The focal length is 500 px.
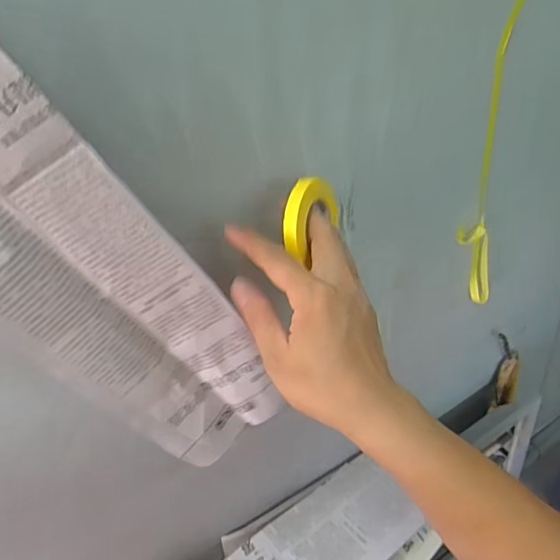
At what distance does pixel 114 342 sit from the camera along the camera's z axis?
14.73 inches

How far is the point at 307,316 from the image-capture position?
12.64 inches

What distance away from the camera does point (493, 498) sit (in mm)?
311

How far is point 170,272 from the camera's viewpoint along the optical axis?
1.195 feet

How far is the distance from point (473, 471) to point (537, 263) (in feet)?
1.65

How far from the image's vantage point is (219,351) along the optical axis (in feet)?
1.34

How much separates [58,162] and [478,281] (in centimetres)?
48.9

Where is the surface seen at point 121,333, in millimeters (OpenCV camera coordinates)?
(-116, 40, 376)

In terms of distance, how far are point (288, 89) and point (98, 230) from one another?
168 millimetres

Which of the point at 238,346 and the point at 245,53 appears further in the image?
the point at 238,346

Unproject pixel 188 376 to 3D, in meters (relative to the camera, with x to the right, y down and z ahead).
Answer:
(-0.075, 0.080, 0.419)

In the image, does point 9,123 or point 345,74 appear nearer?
point 9,123

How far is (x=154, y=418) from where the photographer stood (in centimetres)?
41.1

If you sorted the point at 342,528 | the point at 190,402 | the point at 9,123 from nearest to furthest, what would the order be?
the point at 9,123
the point at 190,402
the point at 342,528

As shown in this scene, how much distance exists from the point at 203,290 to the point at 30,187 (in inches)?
5.06

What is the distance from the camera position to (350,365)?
31.9cm

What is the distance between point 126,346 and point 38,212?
0.369 feet

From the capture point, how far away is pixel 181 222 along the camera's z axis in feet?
1.20

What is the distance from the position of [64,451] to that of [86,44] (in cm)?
31.4

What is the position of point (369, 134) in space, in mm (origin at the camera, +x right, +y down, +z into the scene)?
(77, -125, 430)

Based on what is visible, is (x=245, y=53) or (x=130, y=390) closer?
(x=245, y=53)

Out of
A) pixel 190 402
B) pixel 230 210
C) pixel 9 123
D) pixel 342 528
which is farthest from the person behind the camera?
pixel 342 528

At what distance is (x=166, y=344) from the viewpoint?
398 millimetres
